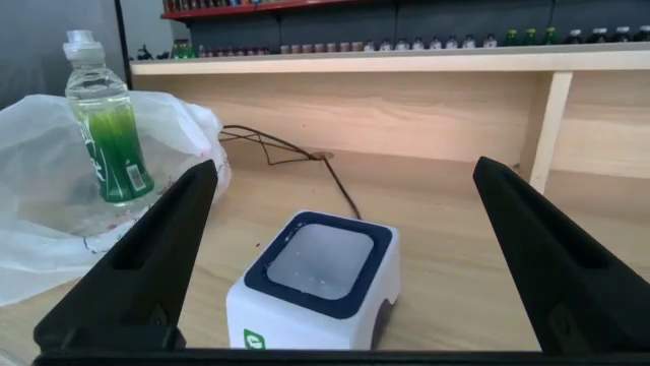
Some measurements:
### If the arm carries something sideways from the bottle at (x=110, y=137) to the scanner, which direction does it move across the picture, left or right?
right

### Is the bottle at (x=110, y=137) most distant from the left or right edge of the photo?
right

